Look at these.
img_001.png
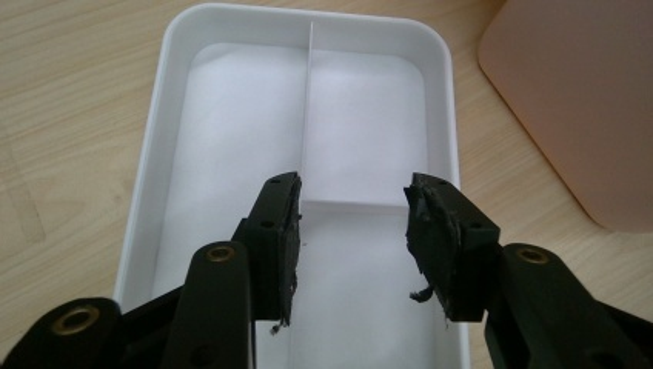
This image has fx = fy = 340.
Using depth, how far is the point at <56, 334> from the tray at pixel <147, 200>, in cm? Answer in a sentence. It's about 12.0 centimetres.
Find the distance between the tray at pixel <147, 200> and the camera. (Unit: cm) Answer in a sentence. The depth is 16.4 centimetres.
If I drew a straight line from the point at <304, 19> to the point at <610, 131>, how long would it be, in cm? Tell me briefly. Just about 16.7 centimetres.
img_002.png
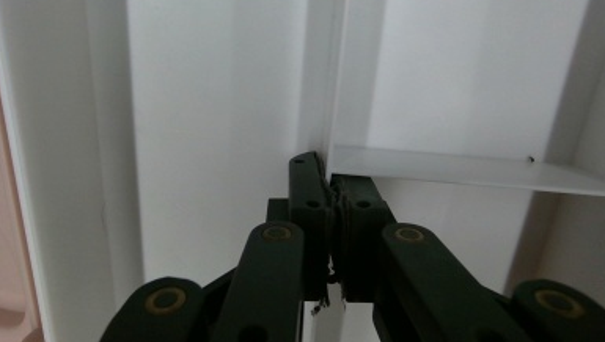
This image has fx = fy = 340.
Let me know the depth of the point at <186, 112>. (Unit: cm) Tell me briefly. Estimated at 9.5 centimetres.
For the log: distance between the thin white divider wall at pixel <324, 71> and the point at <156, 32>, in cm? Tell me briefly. Just about 4.6 centimetres.
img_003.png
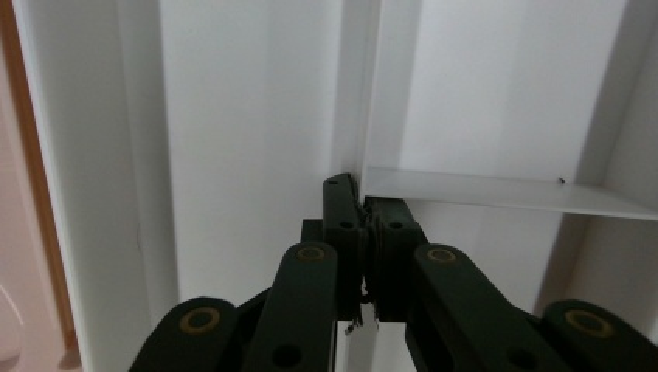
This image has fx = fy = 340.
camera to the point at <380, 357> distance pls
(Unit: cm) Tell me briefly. Roughly 16.3 centimetres.
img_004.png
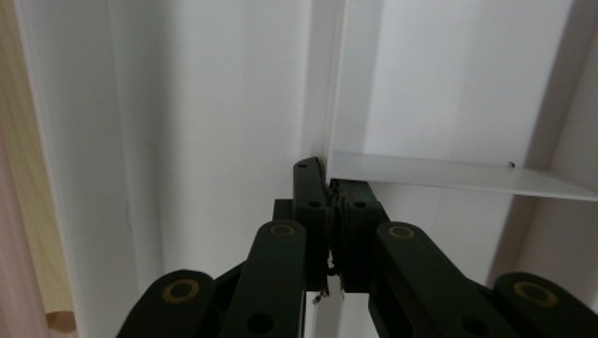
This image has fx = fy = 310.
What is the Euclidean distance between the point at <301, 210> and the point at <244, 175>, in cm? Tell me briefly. 6.6 centimetres or so.
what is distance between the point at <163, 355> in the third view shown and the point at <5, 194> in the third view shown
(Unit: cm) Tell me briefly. ~12.8 centimetres
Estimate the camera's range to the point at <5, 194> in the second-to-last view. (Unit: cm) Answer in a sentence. That's 12.7 centimetres.
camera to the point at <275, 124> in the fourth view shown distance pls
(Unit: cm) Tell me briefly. Estimated at 13.1 centimetres.
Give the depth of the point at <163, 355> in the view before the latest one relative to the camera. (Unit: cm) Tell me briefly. Estimated at 4.9 centimetres.
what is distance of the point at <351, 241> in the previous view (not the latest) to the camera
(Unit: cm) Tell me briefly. Roughly 7.7 centimetres.
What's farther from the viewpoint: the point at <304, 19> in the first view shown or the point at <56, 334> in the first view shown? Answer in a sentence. The point at <304, 19> in the first view shown is more distant.
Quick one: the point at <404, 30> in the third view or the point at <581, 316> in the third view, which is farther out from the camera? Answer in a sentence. That's the point at <404, 30> in the third view.
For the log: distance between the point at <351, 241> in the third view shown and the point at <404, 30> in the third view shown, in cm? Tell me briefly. roughly 7.1 centimetres
